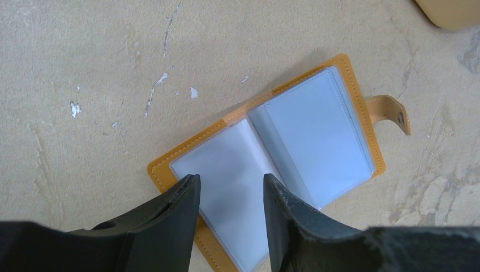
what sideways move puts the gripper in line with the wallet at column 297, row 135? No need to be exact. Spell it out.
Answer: right five centimetres
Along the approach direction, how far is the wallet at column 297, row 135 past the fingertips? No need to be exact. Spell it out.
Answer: three centimetres
